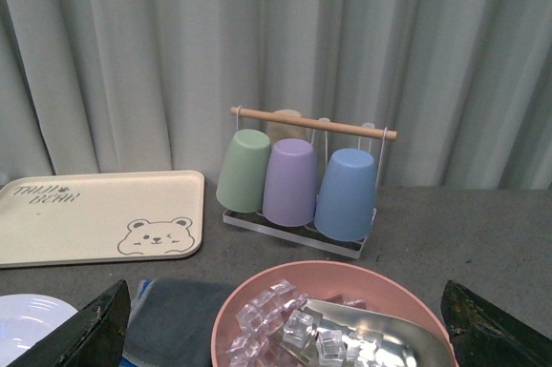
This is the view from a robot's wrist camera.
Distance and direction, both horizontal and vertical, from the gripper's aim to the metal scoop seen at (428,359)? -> Just 13.3 cm to the right and 18.3 cm down.
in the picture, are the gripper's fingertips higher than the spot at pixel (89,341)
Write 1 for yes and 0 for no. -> 1.
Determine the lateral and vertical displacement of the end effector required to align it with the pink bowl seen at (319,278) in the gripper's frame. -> To center the pink bowl seen at (319,278) on the tool axis, the gripper moves 6.7 cm to the right and 19.8 cm down.
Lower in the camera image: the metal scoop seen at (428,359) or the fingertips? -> The metal scoop seen at (428,359) is lower in the camera image.
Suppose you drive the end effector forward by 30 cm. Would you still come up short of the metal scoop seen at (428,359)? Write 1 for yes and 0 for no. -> 0
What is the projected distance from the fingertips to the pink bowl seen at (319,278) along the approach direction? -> Around 23.1 cm forward.
